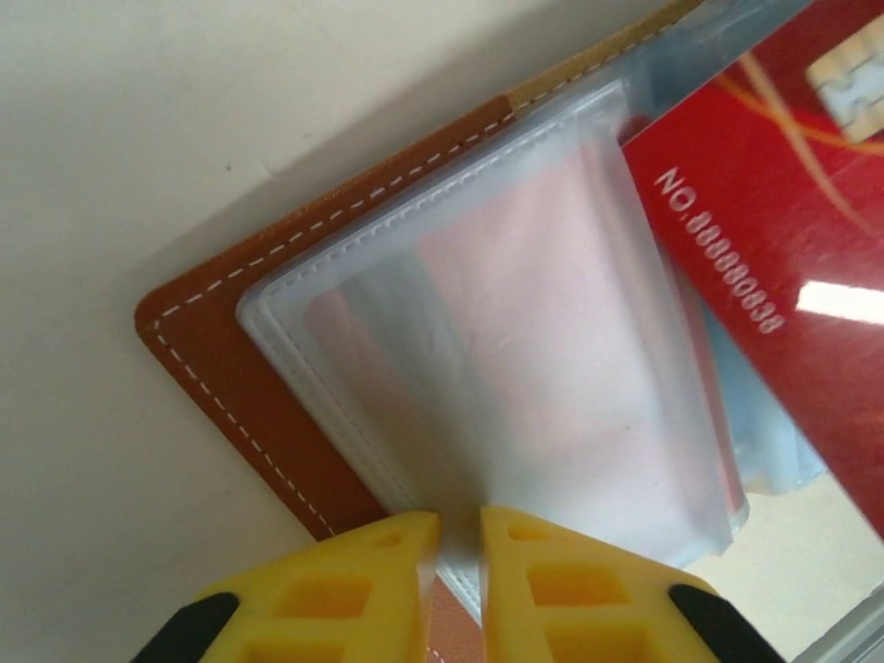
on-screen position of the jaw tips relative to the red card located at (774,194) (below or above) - Below
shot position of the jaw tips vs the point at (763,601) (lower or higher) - Higher
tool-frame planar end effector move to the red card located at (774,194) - Right: 0.04 m, then up: 0.06 m
